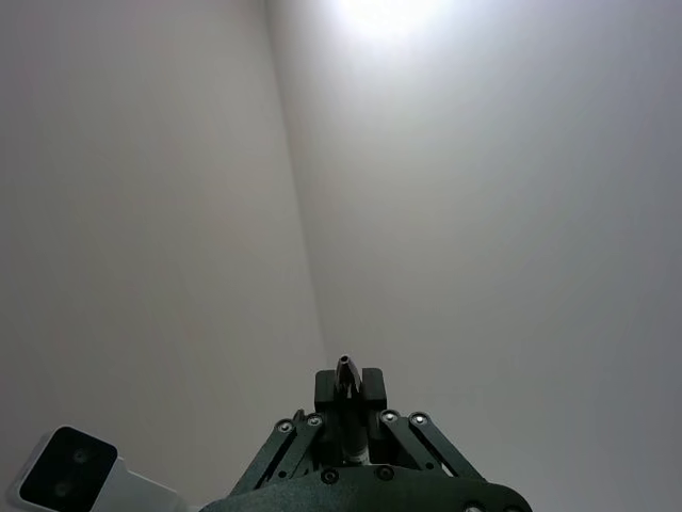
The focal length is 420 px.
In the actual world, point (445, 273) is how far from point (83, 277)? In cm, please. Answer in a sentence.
Going straight from point (445, 273) to point (83, 277) covers 54.3 centimeters.
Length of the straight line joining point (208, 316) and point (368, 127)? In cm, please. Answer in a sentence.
Measured point to point, point (208, 316) and point (368, 127) are 44.8 centimeters apart.
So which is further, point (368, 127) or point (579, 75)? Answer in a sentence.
Of point (368, 127) and point (579, 75), the one with the larger depth is point (368, 127).
